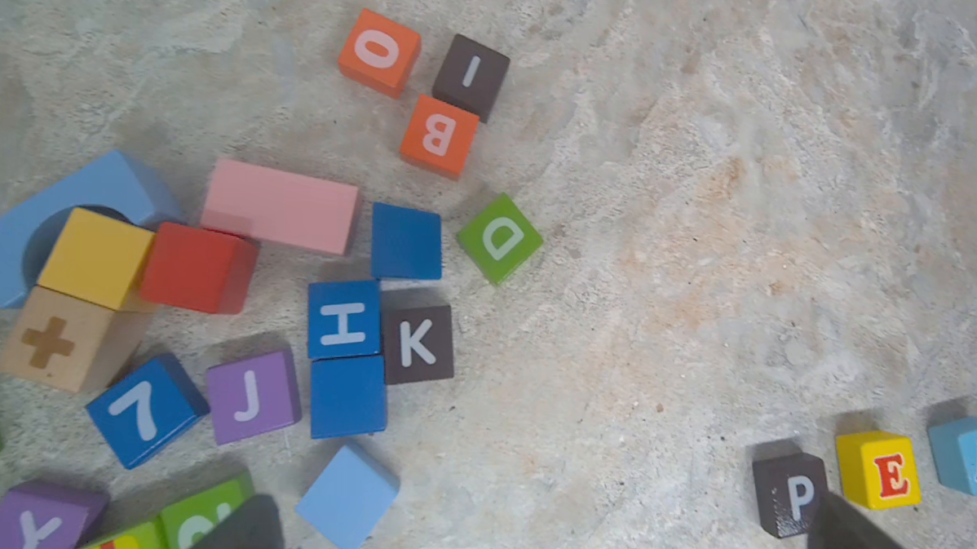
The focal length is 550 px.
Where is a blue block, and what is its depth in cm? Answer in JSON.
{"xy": [351, 493], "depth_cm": 22.0}
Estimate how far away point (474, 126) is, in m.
0.255
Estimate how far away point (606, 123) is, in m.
0.284
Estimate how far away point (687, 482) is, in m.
0.261
